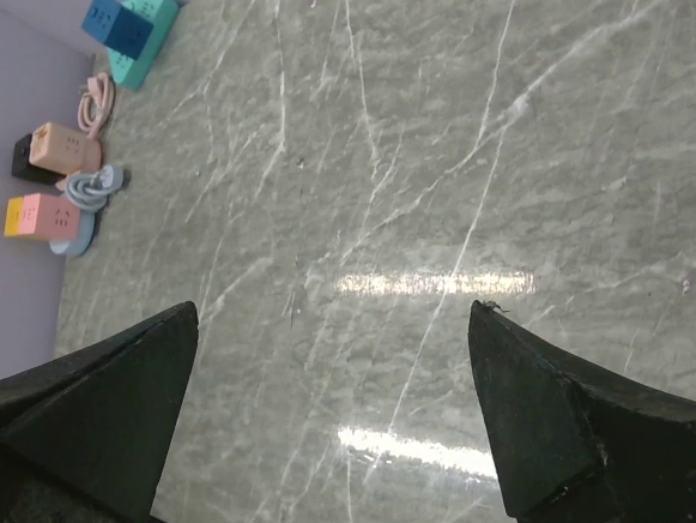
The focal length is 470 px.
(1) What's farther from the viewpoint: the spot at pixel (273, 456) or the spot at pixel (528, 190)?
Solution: the spot at pixel (273, 456)
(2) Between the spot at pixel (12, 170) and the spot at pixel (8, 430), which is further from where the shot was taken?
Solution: the spot at pixel (12, 170)
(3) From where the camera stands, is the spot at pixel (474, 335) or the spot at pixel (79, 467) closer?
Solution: the spot at pixel (79, 467)
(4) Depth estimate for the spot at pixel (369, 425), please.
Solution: 16.7 in
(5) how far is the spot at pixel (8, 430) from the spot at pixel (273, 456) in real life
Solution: 17.6 in
